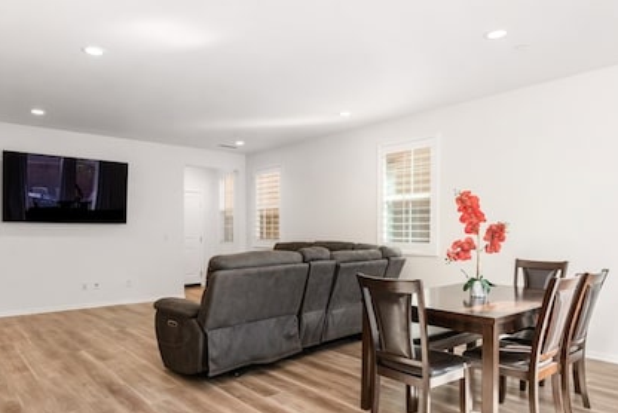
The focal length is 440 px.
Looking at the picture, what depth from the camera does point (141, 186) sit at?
7262mm

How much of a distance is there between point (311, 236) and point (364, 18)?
449 centimetres

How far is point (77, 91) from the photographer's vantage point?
15.1 feet

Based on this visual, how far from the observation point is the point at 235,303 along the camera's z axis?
10.9 feet

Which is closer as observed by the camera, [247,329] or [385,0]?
[385,0]

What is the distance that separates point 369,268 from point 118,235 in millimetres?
4498

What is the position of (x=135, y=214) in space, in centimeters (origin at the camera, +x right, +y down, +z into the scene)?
(-291, 15, 718)

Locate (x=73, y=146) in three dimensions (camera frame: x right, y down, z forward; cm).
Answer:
(-360, -91, 654)

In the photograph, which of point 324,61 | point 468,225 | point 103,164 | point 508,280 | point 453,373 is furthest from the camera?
point 103,164

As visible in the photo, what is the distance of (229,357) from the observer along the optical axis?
335cm

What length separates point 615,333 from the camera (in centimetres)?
412

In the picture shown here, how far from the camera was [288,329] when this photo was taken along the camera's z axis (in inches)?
151

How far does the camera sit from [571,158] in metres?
4.47

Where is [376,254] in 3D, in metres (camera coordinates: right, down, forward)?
(0.69, 0.52, 4.60)

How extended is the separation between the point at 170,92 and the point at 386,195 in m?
3.11

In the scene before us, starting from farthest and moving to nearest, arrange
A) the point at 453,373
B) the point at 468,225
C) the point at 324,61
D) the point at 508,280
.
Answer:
1. the point at 508,280
2. the point at 324,61
3. the point at 468,225
4. the point at 453,373

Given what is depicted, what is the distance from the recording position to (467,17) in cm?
321

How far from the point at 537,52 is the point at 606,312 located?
95.9 inches

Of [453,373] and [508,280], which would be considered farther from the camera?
[508,280]

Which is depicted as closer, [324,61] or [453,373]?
[453,373]

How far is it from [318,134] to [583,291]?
15.8 ft

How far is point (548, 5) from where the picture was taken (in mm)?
3081

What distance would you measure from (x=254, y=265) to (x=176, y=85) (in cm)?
223
